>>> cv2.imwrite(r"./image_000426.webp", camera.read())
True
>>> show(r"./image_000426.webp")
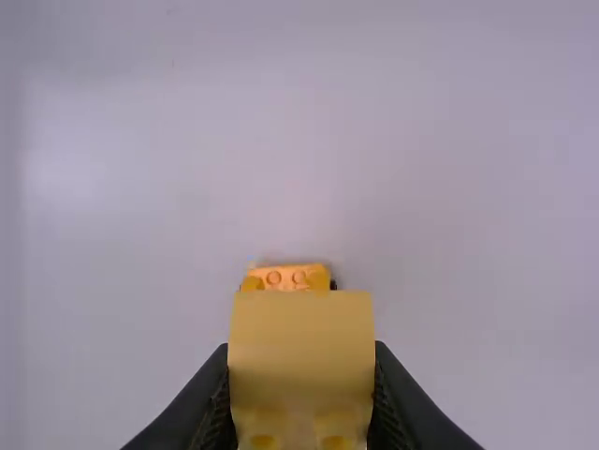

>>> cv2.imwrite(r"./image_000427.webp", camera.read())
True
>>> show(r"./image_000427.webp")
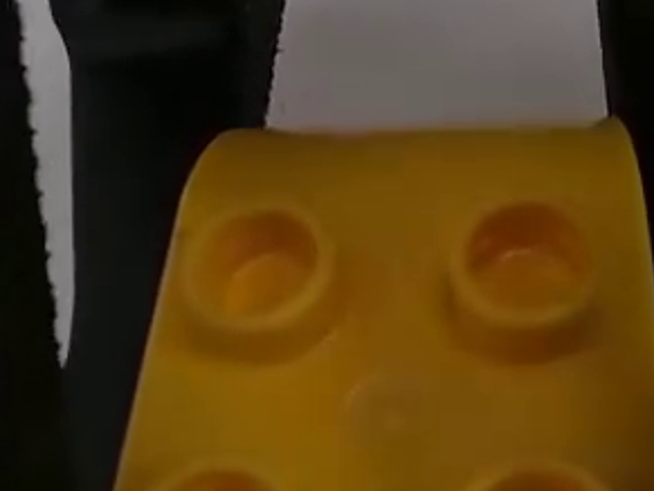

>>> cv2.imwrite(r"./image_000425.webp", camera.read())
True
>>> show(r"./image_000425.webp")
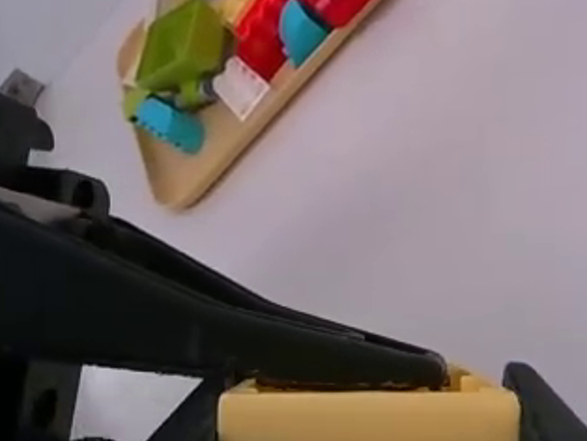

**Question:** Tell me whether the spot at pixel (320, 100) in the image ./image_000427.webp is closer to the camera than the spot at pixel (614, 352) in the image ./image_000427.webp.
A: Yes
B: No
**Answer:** B

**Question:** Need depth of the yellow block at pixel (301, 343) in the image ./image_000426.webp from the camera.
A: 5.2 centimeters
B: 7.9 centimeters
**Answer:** B

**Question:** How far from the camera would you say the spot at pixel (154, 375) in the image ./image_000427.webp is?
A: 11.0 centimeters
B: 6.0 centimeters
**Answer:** B

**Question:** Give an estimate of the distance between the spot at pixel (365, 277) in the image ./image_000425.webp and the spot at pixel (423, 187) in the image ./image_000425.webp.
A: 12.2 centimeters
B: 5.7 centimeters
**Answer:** B

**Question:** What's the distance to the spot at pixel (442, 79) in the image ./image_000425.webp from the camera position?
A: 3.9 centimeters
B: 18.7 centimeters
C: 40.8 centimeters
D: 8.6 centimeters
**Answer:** C

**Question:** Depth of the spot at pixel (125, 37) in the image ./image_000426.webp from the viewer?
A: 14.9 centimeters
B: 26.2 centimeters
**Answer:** B

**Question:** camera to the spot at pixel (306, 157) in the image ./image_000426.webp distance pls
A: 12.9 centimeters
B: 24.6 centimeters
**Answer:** B

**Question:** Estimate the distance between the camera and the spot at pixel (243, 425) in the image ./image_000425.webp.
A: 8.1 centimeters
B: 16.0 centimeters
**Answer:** A

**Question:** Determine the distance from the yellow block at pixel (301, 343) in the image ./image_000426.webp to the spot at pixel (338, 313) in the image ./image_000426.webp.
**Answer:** 1.1 centimeters

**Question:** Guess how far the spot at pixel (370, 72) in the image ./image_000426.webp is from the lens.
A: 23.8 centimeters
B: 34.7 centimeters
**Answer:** A

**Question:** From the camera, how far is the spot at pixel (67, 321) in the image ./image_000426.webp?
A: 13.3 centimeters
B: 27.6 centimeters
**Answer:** B

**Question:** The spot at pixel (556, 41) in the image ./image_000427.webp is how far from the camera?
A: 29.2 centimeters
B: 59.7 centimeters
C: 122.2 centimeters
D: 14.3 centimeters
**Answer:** D

